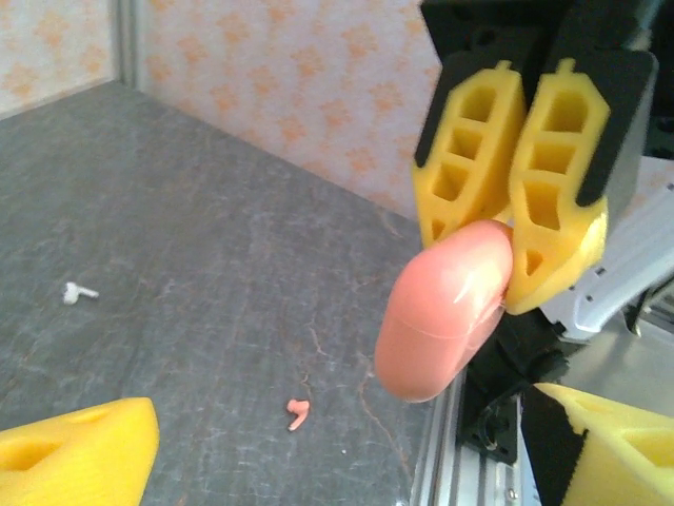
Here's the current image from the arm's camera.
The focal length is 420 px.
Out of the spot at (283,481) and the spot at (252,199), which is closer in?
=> the spot at (283,481)
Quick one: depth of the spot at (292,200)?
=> 66.9 cm
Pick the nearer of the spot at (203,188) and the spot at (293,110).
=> the spot at (203,188)
